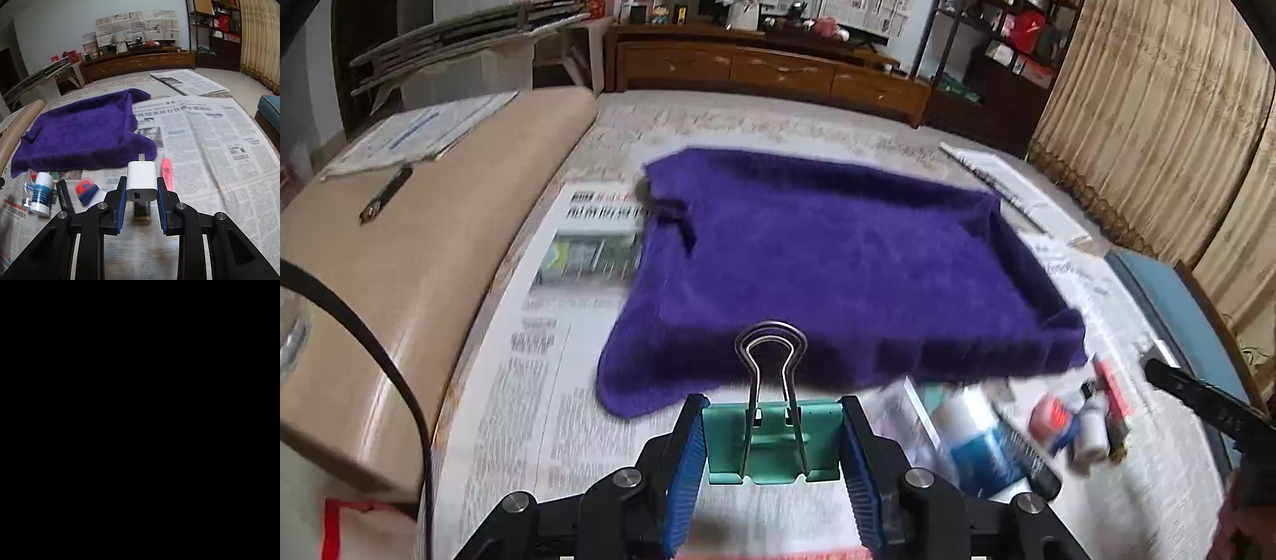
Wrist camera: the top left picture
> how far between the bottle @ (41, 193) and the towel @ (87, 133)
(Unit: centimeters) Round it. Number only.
17
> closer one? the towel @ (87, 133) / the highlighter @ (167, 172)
highlighter
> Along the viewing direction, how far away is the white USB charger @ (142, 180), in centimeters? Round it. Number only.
10
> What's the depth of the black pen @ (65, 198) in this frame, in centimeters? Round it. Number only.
17
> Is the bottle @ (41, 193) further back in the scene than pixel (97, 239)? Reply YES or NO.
YES
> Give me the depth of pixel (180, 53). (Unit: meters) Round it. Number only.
1.68
